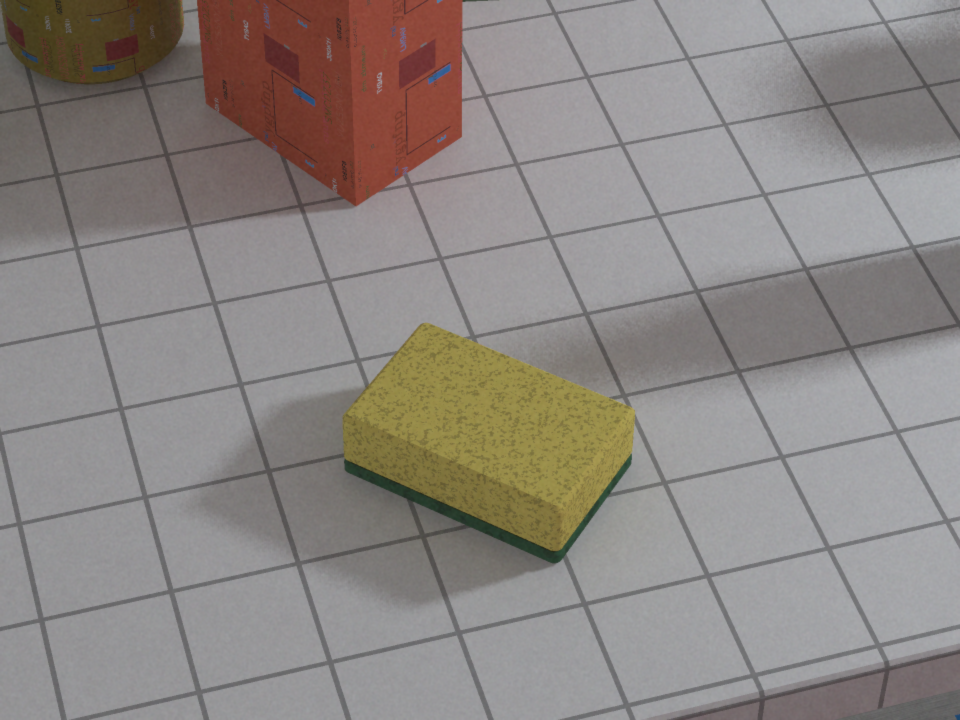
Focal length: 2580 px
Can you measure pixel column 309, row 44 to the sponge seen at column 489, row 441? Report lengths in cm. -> 19.7 centimetres
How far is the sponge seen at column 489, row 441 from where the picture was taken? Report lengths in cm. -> 94.8 centimetres
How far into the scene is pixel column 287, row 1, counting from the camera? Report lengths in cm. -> 103.8 centimetres
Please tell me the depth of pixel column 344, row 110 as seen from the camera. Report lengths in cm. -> 104.9 centimetres
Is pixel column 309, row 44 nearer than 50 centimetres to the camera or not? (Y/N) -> N
